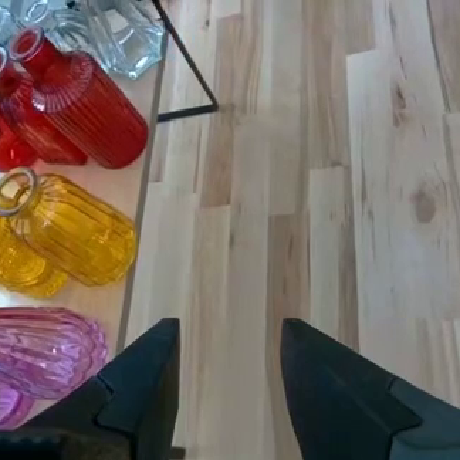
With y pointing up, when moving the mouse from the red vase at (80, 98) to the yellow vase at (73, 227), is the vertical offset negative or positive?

negative

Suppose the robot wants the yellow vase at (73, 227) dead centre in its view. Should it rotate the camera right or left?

left

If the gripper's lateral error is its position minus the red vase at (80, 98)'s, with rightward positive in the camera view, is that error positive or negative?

positive

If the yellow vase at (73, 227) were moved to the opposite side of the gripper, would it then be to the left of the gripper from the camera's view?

no

